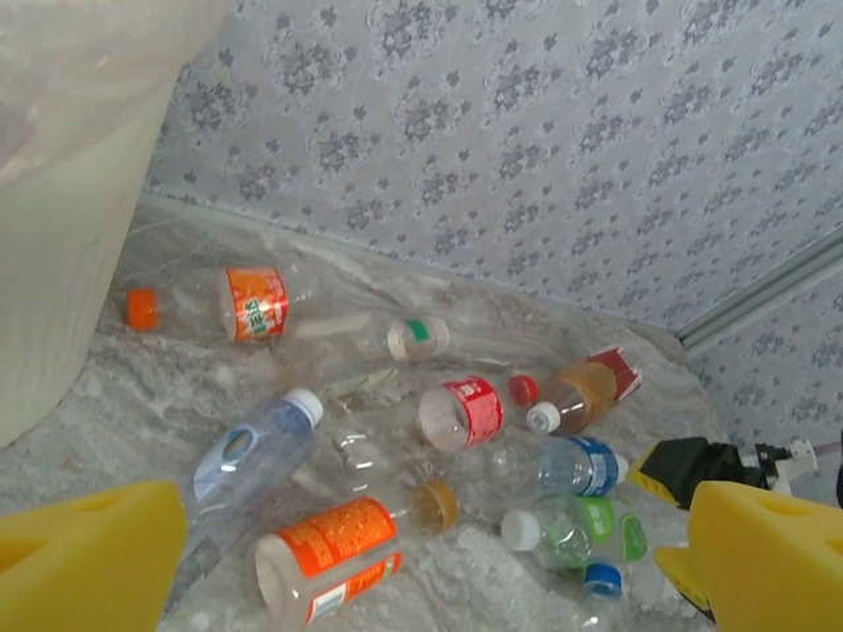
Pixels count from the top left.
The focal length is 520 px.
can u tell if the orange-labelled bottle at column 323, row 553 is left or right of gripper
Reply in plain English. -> The orange-labelled bottle at column 323, row 553 is positioned to the gripper's left.
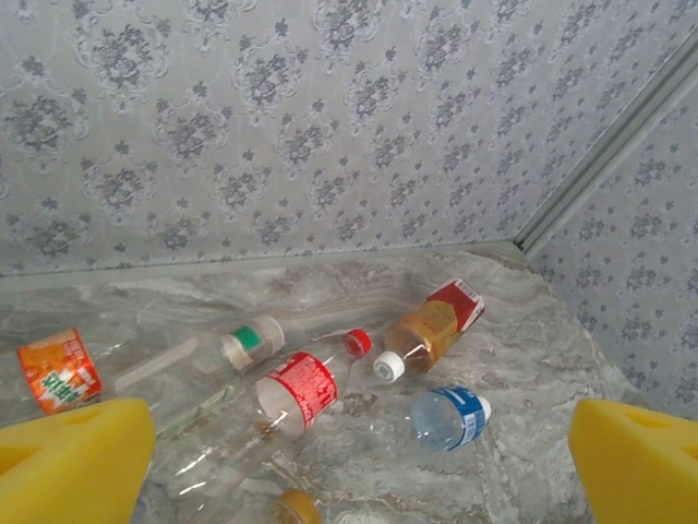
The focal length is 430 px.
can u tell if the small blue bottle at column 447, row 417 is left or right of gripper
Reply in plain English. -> The small blue bottle at column 447, row 417 is positioned to the gripper's right.
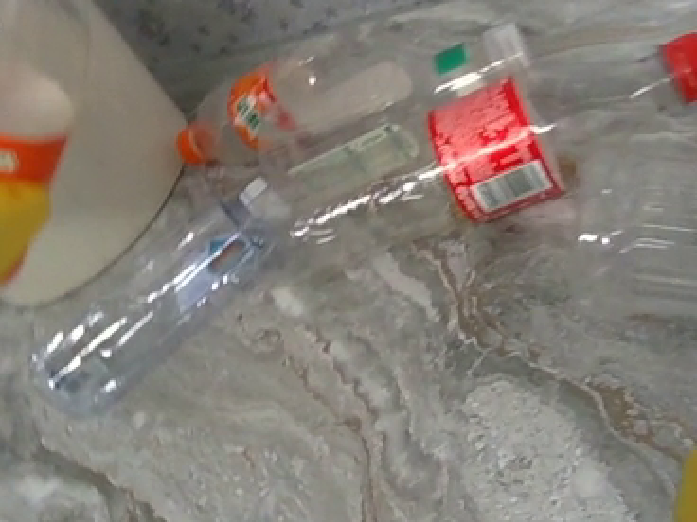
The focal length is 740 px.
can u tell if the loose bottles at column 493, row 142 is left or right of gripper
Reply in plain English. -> The loose bottles at column 493, row 142 is positioned to the gripper's right.
